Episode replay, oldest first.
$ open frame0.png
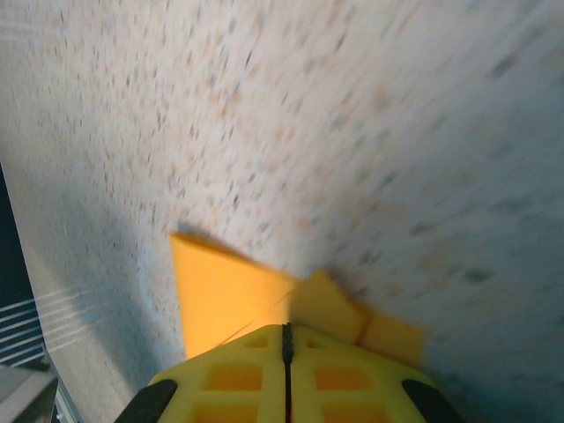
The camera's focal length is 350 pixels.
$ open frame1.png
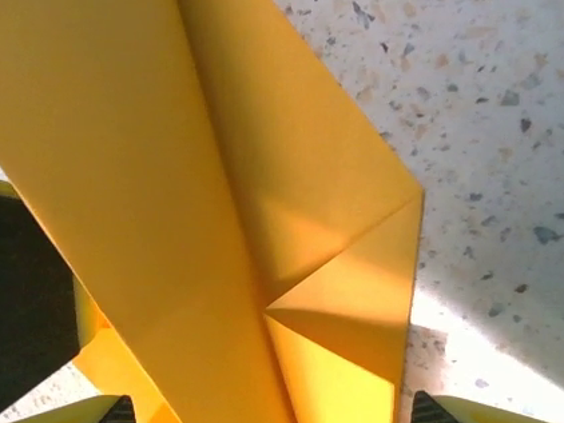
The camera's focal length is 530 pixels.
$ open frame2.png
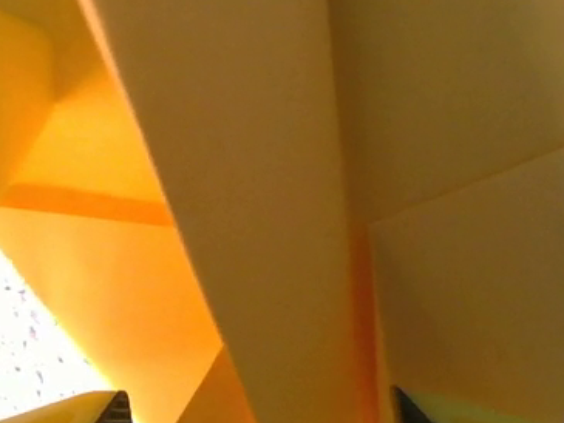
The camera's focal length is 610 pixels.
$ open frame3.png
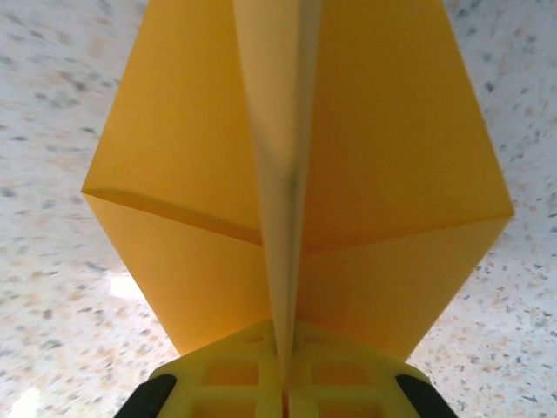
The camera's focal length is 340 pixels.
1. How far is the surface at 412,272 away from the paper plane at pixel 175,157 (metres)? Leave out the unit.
0.07
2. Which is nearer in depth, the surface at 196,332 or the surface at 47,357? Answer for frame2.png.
surface at 196,332
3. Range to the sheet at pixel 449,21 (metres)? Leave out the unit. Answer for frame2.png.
0.09
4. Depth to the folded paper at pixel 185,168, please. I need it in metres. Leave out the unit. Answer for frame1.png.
0.13
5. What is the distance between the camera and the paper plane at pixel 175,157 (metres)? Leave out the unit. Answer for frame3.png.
0.09
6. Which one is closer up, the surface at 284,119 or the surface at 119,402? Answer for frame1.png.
surface at 119,402
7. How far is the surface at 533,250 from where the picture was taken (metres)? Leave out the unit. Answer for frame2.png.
0.09
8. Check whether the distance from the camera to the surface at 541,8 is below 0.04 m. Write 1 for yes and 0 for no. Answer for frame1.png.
0
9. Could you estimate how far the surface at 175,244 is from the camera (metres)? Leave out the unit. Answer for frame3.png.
0.09
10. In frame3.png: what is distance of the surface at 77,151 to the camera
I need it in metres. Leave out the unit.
0.10
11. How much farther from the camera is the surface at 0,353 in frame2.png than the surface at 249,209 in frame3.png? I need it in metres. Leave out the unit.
0.08
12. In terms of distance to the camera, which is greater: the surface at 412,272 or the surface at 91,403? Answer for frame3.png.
surface at 91,403
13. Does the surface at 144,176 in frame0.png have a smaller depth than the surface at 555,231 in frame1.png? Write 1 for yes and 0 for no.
0
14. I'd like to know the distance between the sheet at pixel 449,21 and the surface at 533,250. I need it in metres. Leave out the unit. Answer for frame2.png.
0.04
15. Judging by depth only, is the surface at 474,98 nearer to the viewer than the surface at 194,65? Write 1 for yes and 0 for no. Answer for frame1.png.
1
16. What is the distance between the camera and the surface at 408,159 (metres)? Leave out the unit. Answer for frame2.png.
0.10
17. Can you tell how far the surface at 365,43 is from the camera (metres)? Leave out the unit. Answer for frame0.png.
0.06
